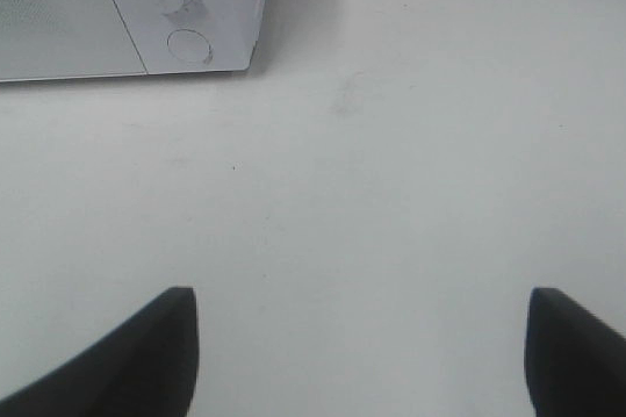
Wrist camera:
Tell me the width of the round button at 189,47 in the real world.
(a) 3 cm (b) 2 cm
a
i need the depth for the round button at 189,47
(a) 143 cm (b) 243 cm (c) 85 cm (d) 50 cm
d
